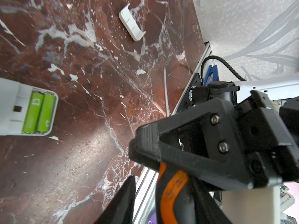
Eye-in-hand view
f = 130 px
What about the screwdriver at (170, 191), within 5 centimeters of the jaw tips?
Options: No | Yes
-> Yes
